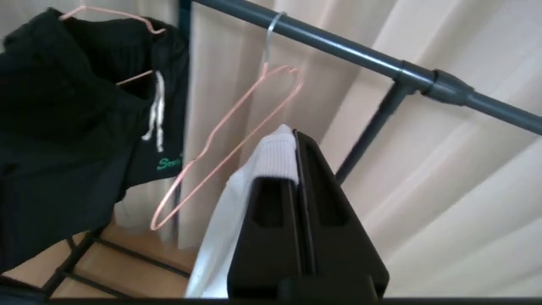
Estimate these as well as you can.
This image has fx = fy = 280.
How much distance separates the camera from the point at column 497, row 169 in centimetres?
61.1
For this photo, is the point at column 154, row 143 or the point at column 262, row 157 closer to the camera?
point at column 262, row 157
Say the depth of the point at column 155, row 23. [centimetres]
52.9
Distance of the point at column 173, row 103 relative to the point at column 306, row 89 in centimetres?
32.0
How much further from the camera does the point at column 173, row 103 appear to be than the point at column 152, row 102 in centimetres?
11.9
